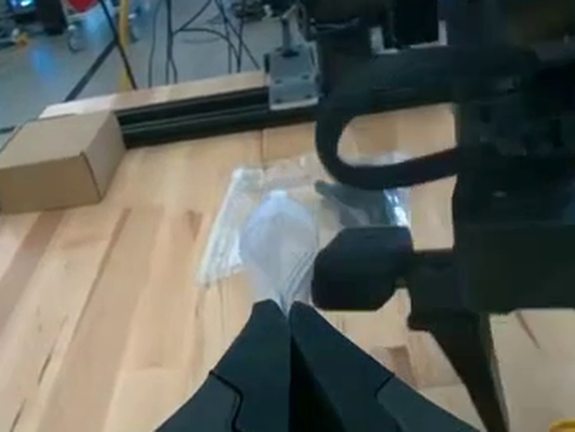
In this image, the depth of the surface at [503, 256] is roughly 177 millimeters.
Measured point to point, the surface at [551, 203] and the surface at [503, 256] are 21 millimeters apart.
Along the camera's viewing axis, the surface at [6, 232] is 501 millimeters out.
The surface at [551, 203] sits 176 millimeters from the camera.
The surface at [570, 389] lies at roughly 297 millimeters from the camera.
